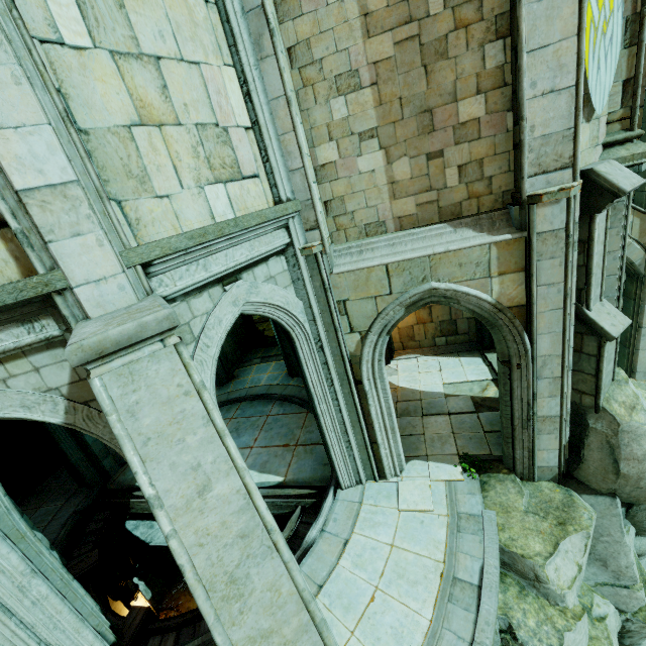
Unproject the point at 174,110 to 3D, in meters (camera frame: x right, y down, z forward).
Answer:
(-1.99, -2.85, 4.33)

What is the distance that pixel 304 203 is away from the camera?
596 centimetres

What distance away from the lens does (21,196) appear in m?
2.96

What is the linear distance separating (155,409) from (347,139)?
5426 mm

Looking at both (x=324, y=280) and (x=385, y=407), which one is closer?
(x=324, y=280)

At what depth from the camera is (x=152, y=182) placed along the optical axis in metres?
4.12

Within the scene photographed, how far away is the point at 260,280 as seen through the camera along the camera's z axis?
5.79m

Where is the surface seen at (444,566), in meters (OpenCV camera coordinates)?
(2.38, 4.78, 6.33)

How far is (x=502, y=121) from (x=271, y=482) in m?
10.1

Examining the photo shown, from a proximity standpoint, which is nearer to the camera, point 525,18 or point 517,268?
point 525,18

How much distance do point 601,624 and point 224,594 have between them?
8.54m

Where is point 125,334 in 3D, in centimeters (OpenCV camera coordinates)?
(-170, 10, 279)

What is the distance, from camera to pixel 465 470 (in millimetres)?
7965

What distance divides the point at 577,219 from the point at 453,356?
26.4 ft

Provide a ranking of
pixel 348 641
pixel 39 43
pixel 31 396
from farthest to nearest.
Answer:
pixel 348 641, pixel 31 396, pixel 39 43

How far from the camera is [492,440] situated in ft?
28.6

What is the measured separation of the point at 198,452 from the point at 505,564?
7.05m

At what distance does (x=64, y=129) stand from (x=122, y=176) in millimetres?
729

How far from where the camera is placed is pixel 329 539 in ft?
24.2

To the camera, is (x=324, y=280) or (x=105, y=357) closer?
(x=105, y=357)

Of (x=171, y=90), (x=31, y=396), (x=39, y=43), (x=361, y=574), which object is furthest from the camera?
(x=361, y=574)

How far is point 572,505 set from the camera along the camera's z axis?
6.78 metres

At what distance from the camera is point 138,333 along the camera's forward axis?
284 centimetres
